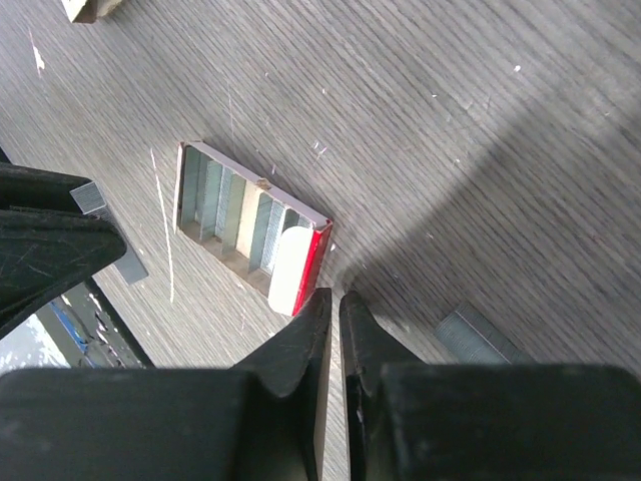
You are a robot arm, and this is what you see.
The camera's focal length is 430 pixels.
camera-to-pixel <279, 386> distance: 0.069 m
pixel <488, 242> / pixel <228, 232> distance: 0.100 m
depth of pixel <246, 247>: 0.172 m
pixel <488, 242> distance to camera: 0.115 m
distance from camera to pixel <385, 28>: 0.114 m
